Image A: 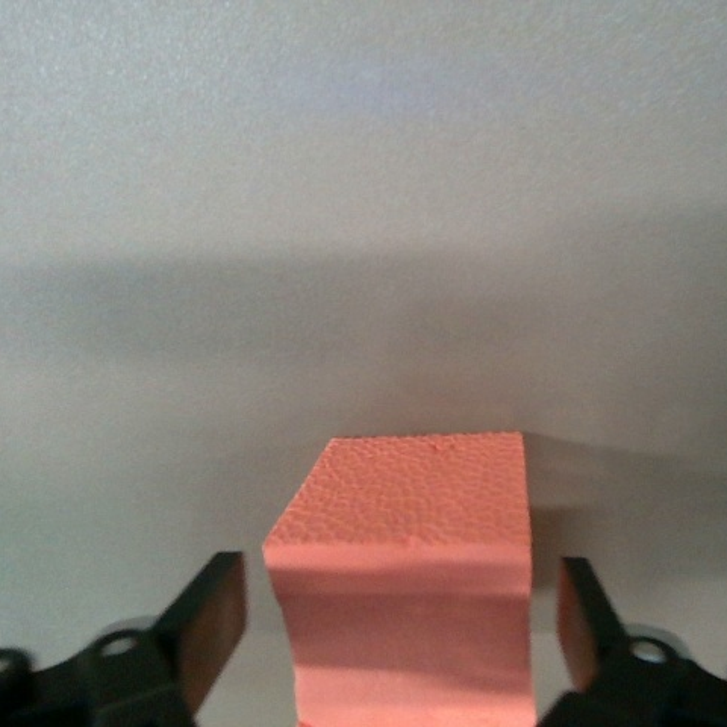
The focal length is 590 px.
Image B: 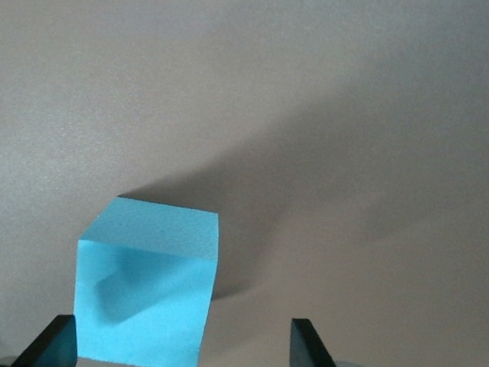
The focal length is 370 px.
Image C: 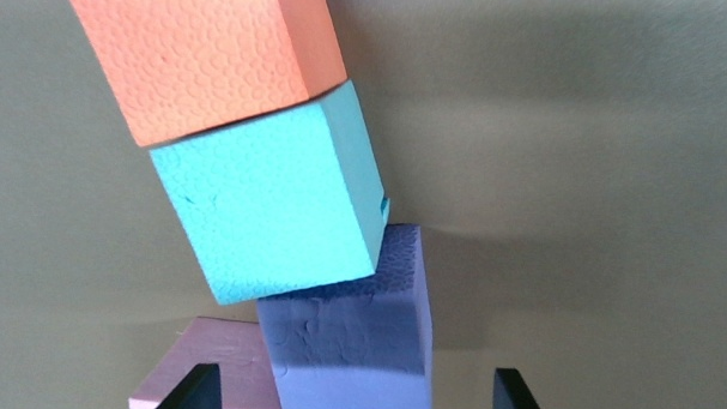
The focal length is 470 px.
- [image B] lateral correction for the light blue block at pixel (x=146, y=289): 16 mm to the left
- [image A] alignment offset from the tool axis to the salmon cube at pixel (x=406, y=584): 3 mm to the right, 20 mm up
